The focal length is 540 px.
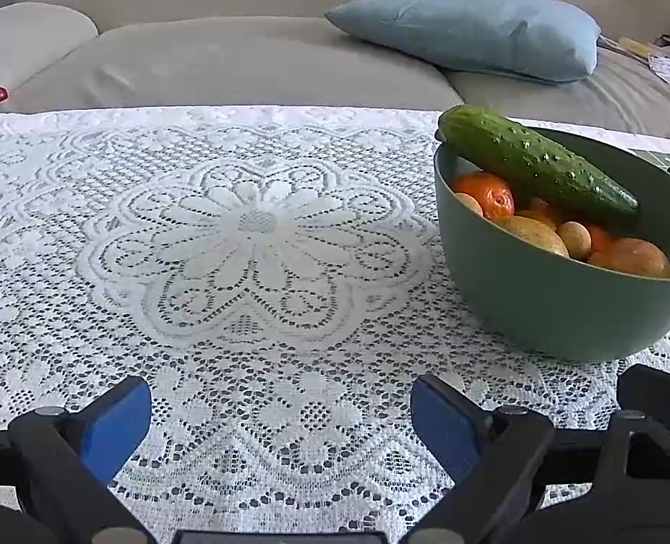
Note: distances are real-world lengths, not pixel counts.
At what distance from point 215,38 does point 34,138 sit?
425 mm

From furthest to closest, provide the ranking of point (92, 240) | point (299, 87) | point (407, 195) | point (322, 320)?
point (299, 87) > point (407, 195) > point (92, 240) > point (322, 320)

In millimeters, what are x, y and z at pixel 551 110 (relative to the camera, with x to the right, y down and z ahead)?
(319, -230, 716)

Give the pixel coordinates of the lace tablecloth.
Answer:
(204, 236)

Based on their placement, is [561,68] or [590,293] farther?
[561,68]

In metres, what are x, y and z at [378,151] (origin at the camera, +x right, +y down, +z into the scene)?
(0.044, -0.118, 0.523)

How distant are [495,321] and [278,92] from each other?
1.607ft

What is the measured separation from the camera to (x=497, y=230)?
25.0cm

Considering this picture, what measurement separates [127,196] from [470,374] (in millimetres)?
306

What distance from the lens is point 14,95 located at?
0.70 m

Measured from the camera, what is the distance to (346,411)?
25.9 cm

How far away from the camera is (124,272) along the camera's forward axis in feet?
1.10

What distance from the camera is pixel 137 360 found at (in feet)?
0.90

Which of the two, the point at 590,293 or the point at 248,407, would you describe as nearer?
the point at 590,293

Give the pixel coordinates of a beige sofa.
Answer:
(240, 13)

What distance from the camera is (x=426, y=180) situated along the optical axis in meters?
0.47

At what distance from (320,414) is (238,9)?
1.18m

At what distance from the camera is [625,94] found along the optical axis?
80.1 cm

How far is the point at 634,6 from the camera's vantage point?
4.074ft
